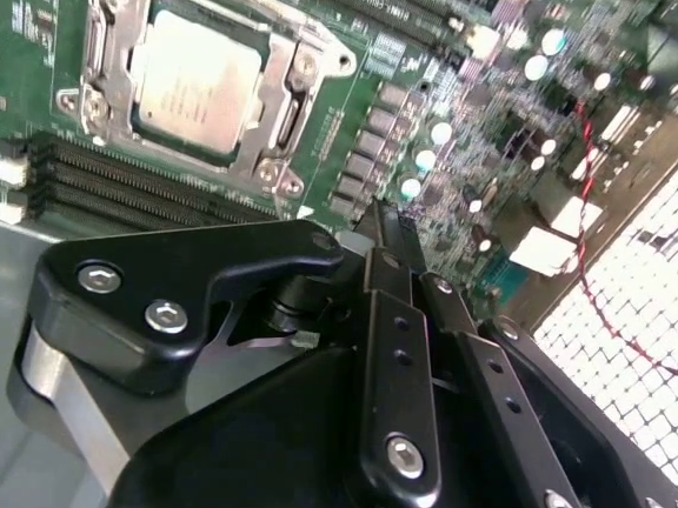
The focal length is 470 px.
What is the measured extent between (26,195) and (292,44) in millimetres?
122

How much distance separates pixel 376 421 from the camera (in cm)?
6.6

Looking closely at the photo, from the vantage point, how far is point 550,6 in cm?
16.3

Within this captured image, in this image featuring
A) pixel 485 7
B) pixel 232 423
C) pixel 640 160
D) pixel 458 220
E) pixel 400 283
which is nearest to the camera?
pixel 232 423

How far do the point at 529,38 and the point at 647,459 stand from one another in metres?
0.14

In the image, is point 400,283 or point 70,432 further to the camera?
point 400,283

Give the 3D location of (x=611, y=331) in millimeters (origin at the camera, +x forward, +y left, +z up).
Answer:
(156, -93, -26)

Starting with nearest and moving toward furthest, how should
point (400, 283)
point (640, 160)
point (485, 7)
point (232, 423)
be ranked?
point (232, 423), point (400, 283), point (485, 7), point (640, 160)

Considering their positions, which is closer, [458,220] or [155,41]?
[155,41]

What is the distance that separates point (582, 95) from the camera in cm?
17.7

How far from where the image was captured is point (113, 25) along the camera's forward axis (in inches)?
6.44

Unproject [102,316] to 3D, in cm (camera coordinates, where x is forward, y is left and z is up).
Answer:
(6.7, 3.4, -0.9)

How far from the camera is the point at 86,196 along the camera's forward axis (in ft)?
0.68

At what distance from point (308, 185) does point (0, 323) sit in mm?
129

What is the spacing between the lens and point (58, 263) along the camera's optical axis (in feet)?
0.23

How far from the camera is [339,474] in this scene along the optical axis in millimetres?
64

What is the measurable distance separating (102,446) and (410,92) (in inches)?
6.01

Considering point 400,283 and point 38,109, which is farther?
point 38,109

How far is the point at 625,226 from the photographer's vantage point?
0.17 metres

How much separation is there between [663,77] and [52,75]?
231 millimetres

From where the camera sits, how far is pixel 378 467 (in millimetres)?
59

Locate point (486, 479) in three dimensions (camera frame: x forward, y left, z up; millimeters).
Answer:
(72, -23, -35)

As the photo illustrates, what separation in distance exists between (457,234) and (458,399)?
13.9 cm
